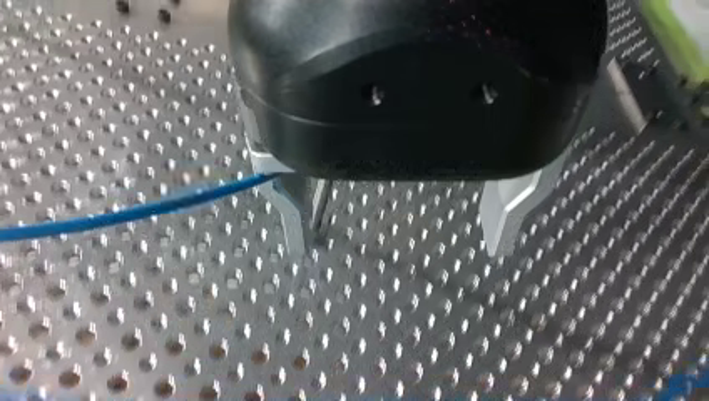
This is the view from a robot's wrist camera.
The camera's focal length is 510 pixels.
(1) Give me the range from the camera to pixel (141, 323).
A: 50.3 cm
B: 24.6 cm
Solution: B
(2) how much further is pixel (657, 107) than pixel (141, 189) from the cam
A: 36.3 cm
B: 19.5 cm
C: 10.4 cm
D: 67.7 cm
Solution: B
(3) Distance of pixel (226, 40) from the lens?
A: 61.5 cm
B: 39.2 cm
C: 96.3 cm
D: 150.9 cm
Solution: B
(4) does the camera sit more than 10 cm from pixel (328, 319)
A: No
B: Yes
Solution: B
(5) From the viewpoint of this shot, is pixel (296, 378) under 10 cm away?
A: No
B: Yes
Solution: A
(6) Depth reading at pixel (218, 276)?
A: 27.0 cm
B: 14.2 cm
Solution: A
